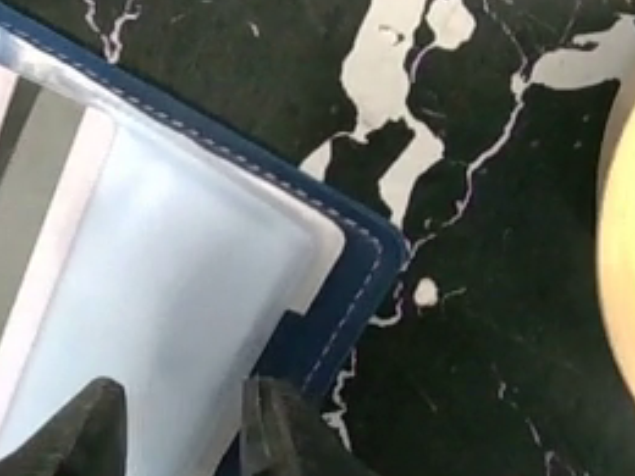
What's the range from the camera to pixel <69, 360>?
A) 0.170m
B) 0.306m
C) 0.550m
A) 0.170m
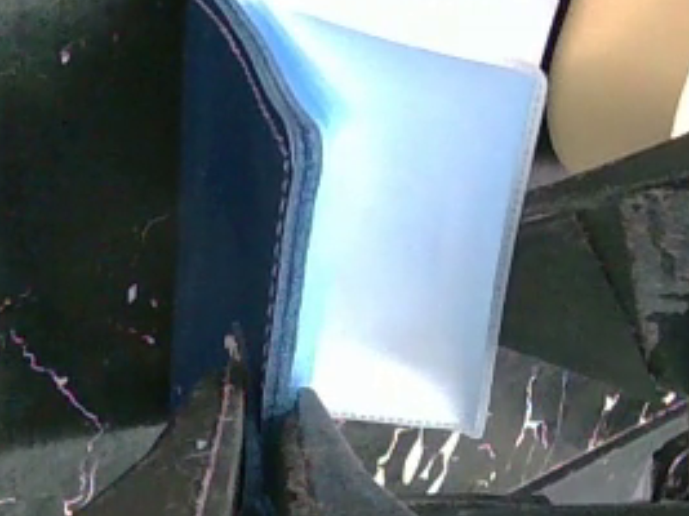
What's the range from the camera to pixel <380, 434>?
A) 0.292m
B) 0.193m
A) 0.292m
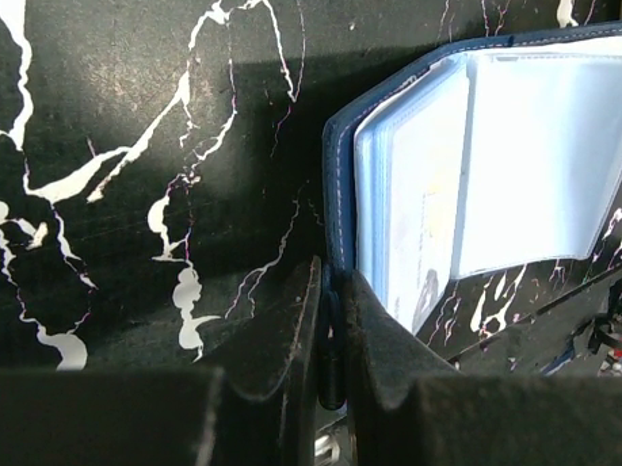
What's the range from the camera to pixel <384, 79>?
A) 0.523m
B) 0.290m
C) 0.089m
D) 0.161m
D) 0.161m
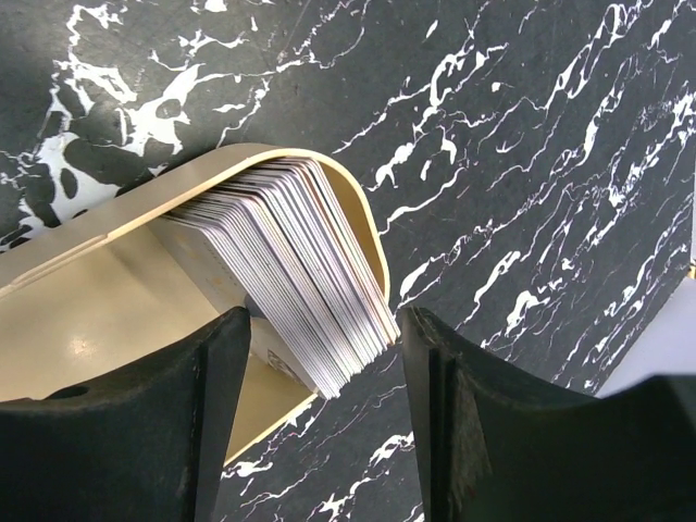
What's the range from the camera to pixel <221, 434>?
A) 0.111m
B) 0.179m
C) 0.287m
A) 0.111m
